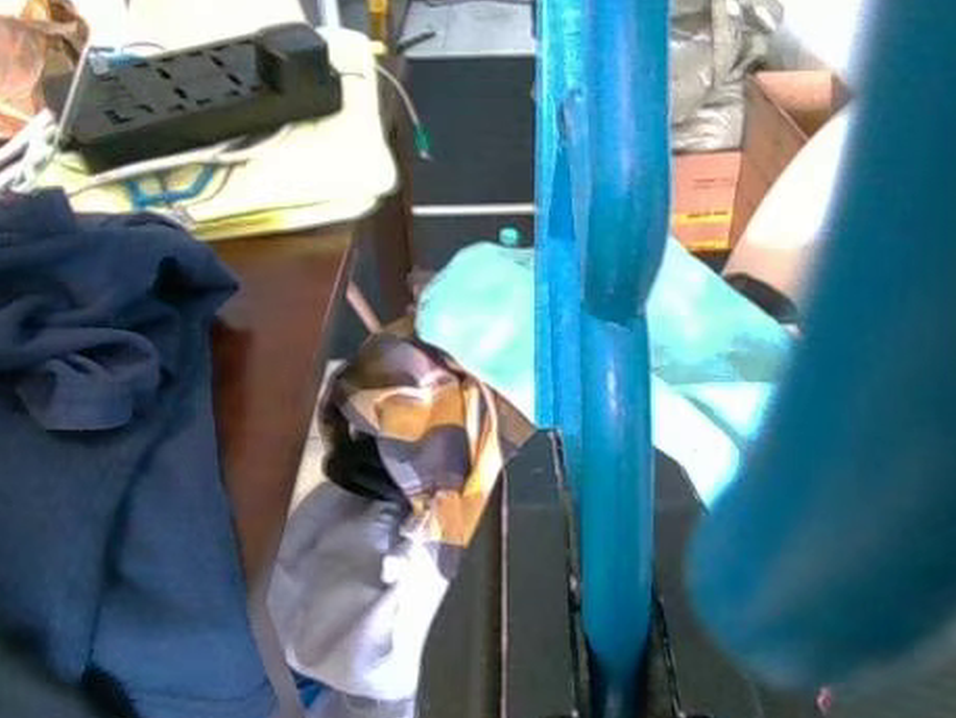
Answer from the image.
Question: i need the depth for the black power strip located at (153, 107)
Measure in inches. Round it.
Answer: ~23 in

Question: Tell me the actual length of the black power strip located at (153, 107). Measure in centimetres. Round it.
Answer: ~19 cm

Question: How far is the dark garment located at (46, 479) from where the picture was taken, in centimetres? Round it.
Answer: ~34 cm

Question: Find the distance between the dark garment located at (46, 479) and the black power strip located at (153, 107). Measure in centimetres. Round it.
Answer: ~34 cm

